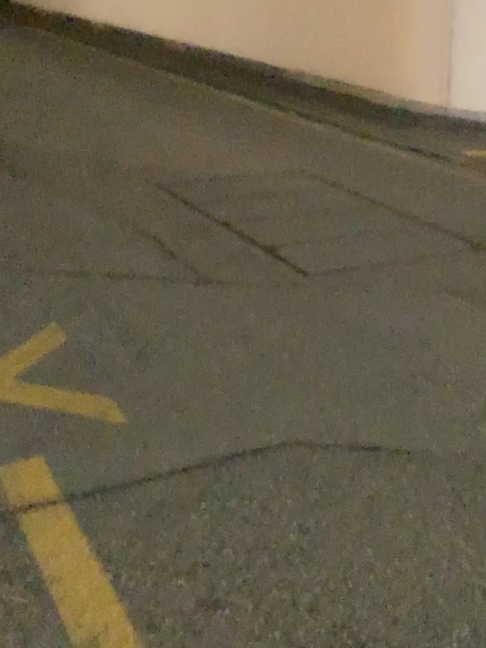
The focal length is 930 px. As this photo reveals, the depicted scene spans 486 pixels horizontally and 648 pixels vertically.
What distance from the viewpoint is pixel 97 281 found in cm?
464

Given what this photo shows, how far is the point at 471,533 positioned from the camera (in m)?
2.66

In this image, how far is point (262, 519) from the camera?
9.01 feet

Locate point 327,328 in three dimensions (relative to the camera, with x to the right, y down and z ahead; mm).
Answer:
(372, 22, 4100)

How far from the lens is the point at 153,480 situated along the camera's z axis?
9.69ft

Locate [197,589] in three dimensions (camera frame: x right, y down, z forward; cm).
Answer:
(-12, 68, 244)

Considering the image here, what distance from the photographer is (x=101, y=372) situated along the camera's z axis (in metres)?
3.65

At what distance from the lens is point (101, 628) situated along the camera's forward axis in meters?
2.30

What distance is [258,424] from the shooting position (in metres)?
3.29

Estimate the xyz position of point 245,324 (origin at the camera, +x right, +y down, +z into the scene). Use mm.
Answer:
(9, 2, 4137)

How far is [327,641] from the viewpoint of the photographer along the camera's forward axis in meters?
2.25

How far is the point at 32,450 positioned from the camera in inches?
122

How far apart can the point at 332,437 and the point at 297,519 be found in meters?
0.52
